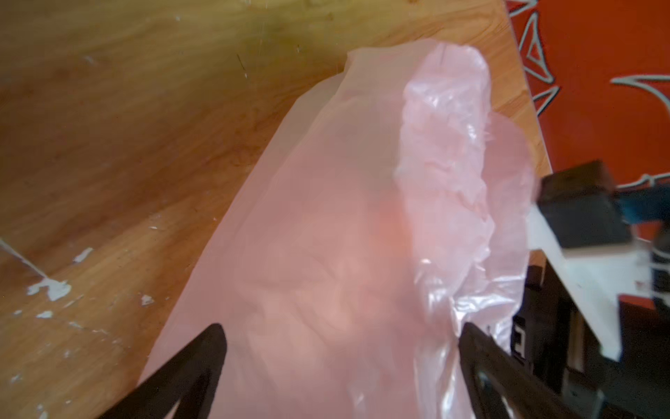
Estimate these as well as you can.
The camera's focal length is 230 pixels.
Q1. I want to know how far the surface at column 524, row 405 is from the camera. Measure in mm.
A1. around 59 mm

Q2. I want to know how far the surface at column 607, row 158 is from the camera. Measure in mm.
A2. around 408 mm

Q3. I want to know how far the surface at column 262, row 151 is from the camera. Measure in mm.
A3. around 188 mm

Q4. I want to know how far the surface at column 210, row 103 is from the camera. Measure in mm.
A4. around 172 mm

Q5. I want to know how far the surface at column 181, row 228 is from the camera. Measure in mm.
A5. around 164 mm

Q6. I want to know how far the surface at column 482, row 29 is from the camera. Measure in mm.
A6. around 317 mm

